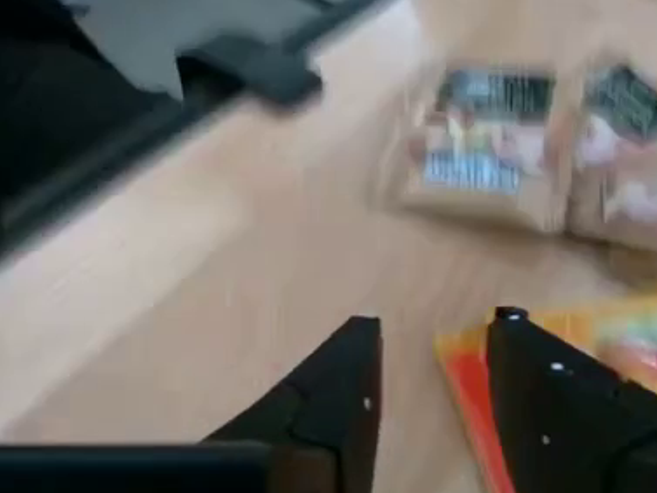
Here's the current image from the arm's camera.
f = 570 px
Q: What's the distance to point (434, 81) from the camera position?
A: Depth: 23.6 cm.
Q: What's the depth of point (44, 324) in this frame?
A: Point (44, 324) sits about 16.3 cm away.
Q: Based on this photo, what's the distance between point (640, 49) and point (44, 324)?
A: About 27.2 cm, straight-line.
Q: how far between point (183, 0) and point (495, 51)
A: About 182.1 cm.
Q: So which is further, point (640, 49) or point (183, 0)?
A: Point (183, 0), I'd say.
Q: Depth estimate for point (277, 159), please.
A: That's 20.5 cm.
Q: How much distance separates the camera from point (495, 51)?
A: It's about 25.2 cm away.
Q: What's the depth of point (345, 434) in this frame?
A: That's 6.2 cm.
